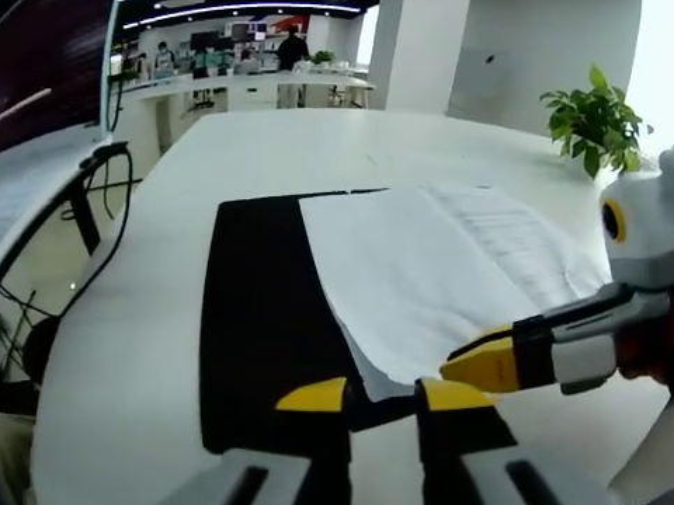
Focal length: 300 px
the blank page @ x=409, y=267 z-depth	29cm
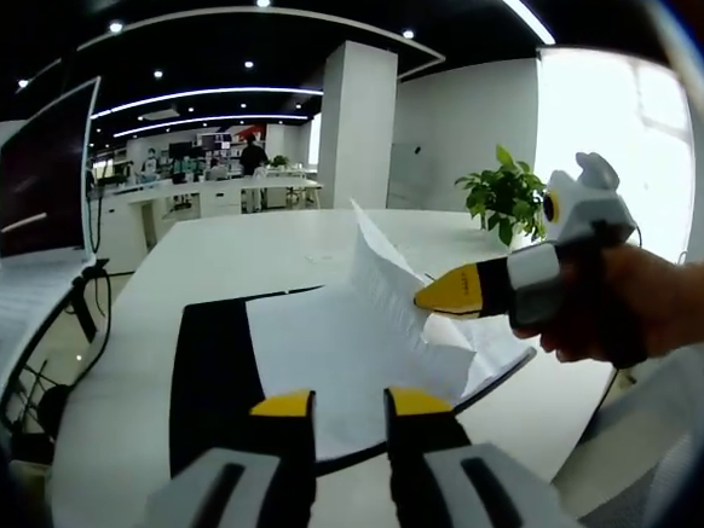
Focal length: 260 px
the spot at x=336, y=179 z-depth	282cm
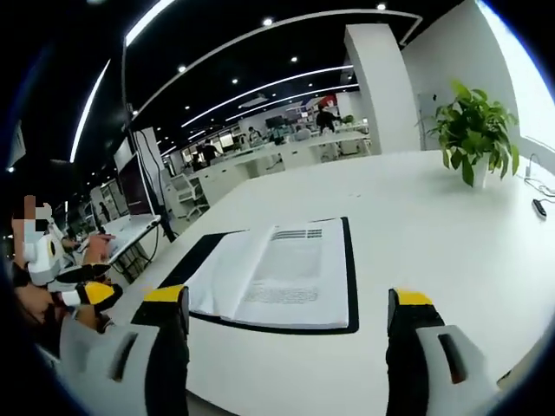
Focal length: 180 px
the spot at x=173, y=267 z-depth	47cm
